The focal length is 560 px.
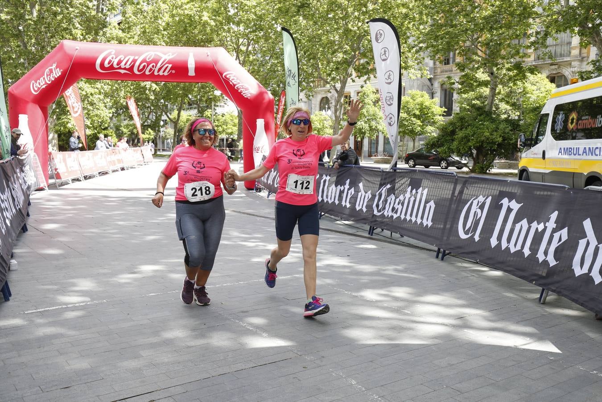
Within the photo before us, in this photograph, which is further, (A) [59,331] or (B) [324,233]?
(B) [324,233]

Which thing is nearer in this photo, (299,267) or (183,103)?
(299,267)

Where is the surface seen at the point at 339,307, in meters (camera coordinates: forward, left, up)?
(5.73, -0.40, -1.09)

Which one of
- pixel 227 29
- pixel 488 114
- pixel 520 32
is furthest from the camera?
pixel 227 29

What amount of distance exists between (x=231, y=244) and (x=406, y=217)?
9.51 feet

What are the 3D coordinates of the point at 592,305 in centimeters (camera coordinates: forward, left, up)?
(520, -271, -97)

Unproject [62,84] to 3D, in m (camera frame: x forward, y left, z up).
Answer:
(16.31, 6.97, 3.39)

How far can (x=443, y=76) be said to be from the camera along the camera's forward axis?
5219 cm

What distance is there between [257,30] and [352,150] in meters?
26.9

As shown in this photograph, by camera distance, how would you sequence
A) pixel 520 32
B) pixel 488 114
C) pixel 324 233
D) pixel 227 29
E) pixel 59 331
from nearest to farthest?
1. pixel 59 331
2. pixel 324 233
3. pixel 520 32
4. pixel 488 114
5. pixel 227 29

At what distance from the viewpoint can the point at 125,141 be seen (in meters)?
35.4

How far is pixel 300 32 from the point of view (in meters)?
32.7

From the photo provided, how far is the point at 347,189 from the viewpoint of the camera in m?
11.3

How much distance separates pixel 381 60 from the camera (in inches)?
443

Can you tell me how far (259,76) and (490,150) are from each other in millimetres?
19797

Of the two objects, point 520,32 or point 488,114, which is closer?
point 520,32

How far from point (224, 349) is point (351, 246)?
4953 millimetres

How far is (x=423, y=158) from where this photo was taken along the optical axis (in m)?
40.8

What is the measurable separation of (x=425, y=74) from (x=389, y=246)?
3019 centimetres

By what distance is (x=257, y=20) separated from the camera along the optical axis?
37.2 m

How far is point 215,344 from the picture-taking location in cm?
459

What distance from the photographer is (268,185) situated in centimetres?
1673

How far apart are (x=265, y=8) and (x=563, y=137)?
27.2m
